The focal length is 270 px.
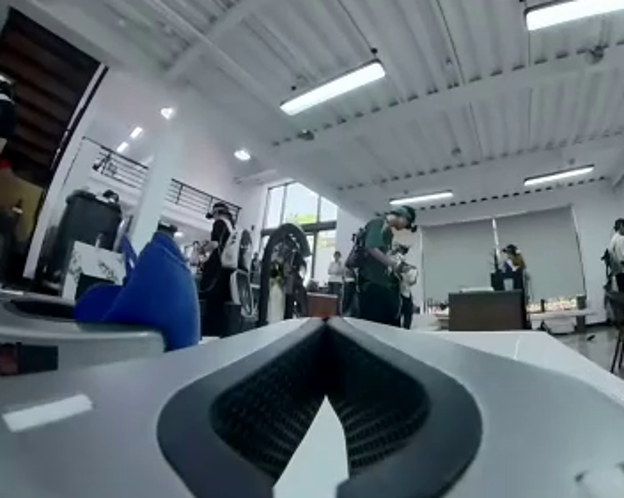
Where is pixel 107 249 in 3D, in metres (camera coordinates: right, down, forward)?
(-2.042, 0.096, 2.392)

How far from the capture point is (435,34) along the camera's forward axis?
5.611 ft

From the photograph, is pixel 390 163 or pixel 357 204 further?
pixel 357 204

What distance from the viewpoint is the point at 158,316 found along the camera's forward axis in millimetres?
152

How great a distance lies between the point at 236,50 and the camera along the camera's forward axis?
82.78 inches

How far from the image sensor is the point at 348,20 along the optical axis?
66.73 inches

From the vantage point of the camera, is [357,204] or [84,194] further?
[357,204]

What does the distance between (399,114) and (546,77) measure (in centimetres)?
161.6

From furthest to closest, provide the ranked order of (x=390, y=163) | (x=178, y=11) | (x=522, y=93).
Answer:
1. (x=390, y=163)
2. (x=522, y=93)
3. (x=178, y=11)

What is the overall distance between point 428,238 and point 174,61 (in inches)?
188.78

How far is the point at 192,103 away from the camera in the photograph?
270.6 centimetres

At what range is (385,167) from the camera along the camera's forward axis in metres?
4.100

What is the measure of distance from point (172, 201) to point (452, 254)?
5.255 metres

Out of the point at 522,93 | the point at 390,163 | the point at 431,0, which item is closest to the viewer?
the point at 431,0

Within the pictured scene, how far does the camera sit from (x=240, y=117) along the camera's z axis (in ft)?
10.485

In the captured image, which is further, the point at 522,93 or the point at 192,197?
the point at 192,197

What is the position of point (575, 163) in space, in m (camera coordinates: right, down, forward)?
(3.943, -1.024, 2.825)

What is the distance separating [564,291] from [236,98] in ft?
18.921

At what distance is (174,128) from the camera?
8.538 feet

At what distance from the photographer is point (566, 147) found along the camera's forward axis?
2751 millimetres

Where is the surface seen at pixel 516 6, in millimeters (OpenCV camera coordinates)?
(1697, -1872, 1234)

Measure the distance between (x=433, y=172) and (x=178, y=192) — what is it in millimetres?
4673

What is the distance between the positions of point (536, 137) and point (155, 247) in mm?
4413
